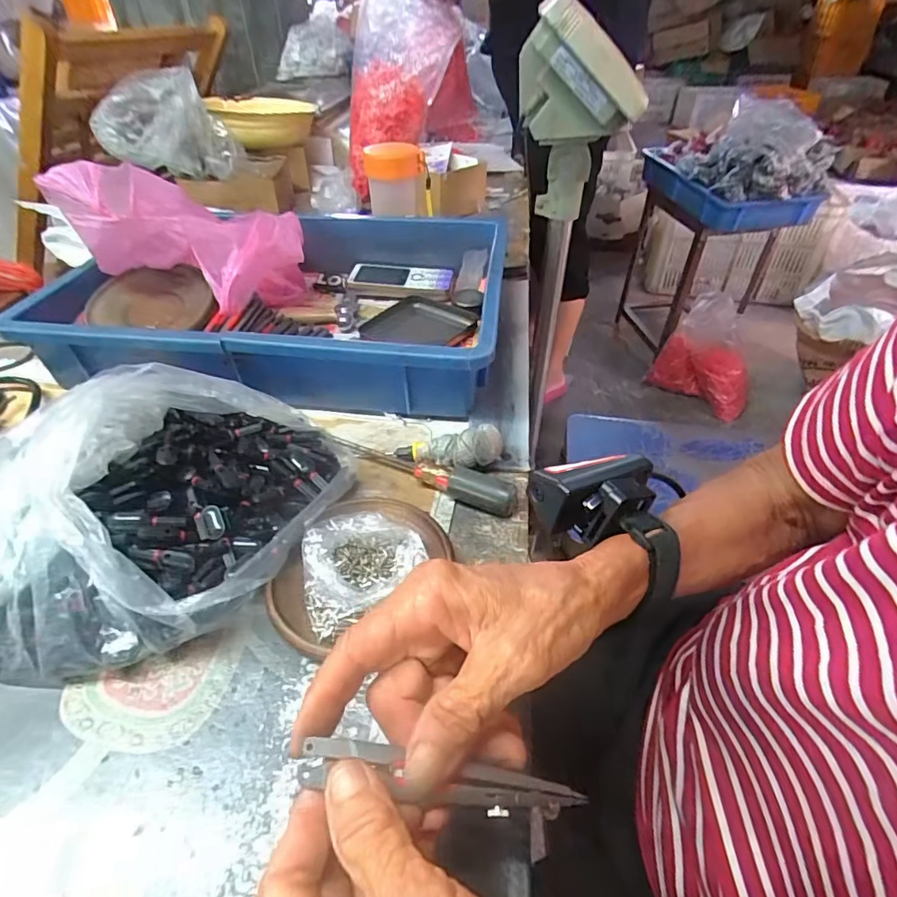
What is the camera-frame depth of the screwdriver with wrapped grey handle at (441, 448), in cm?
41.3
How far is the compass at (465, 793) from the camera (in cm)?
18.7
